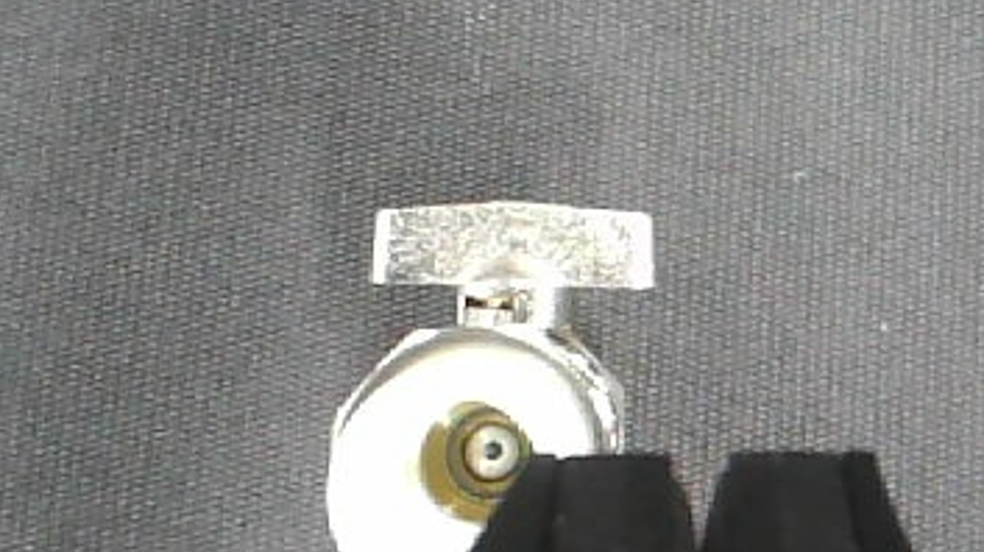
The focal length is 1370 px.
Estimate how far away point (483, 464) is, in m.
0.21
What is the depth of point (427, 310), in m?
0.28
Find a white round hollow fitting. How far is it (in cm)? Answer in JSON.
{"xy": [464, 402], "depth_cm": 20.1}
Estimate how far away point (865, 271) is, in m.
0.28
